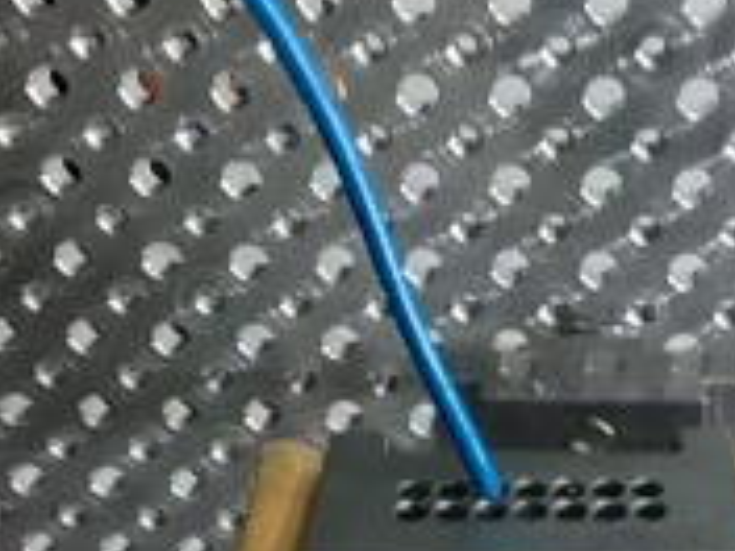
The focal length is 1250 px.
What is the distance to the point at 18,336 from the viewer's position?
1.011 ft

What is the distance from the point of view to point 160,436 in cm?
31.2

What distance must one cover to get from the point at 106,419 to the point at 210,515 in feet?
0.114

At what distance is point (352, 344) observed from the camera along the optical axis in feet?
0.971

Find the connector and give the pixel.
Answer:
(536, 540)

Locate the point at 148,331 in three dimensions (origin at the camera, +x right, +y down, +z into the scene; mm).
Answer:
(-51, 13, 301)

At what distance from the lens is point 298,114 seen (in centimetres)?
27.5

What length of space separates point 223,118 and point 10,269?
6.4 centimetres

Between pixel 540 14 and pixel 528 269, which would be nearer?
pixel 540 14

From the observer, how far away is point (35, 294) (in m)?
0.305

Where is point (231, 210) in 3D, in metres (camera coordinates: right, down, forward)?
(-0.030, -0.014, 0.286)

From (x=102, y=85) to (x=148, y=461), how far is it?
9.3 cm

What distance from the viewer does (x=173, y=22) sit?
27.2 cm

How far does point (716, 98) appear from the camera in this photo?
258 mm

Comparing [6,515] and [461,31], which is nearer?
[461,31]

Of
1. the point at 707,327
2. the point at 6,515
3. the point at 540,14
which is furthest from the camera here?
the point at 6,515

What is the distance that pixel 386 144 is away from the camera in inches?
10.83

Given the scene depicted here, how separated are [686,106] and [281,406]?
11.8 cm
